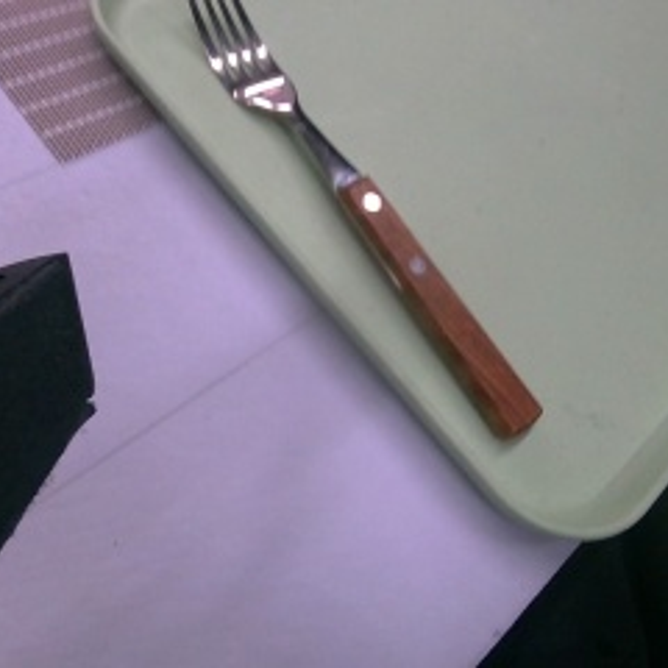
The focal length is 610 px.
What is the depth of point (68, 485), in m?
0.16
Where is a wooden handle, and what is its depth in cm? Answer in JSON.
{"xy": [499, 393], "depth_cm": 18.9}
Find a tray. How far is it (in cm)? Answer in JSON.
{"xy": [605, 146], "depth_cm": 26.1}
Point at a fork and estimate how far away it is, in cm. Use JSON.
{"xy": [249, 73], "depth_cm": 23.0}
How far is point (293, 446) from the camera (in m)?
0.18
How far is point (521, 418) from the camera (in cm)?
18.9
